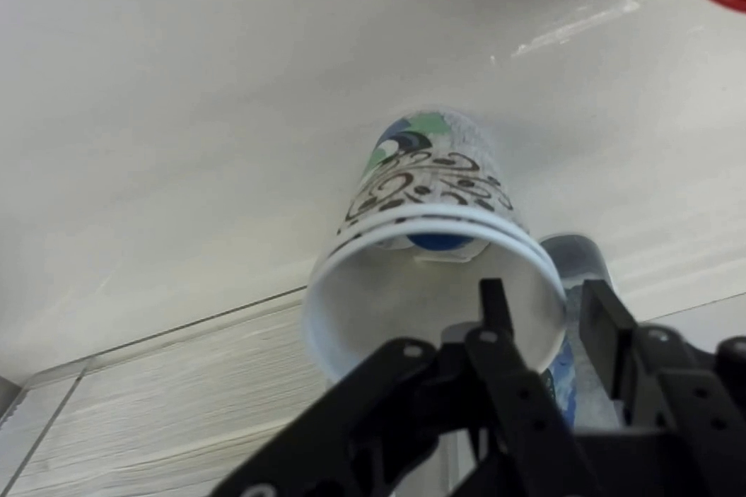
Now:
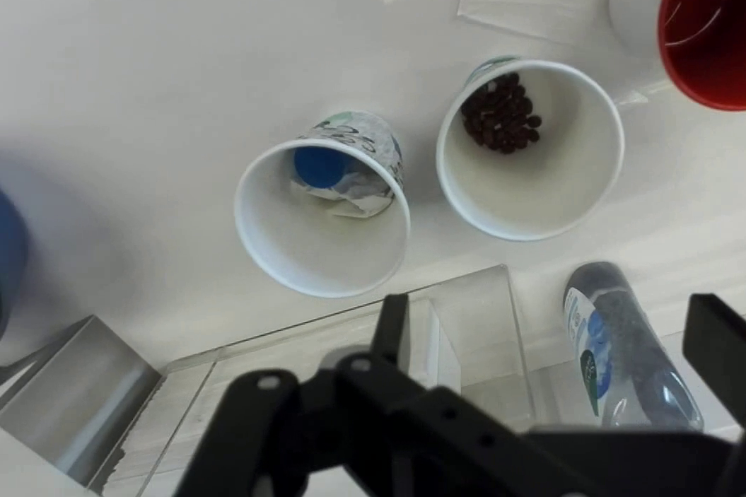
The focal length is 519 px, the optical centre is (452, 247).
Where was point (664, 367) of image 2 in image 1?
hidden
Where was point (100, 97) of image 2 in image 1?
out of view
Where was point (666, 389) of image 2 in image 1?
hidden
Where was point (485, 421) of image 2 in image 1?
on the gripper
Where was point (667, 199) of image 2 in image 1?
[657, 150]
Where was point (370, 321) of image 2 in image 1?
[272, 321]
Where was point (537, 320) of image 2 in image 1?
hidden
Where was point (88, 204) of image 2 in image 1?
out of view
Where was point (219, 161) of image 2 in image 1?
[10, 121]
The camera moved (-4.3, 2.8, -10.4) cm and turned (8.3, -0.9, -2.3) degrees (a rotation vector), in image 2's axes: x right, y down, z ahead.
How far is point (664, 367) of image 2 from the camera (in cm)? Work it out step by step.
Same point in image 1: hidden, so can't triangulate
Depth ≈ 30.3 cm
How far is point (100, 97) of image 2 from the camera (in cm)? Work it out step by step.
Same point in image 1: out of view, so can't triangulate
Depth ≈ 34.0 cm
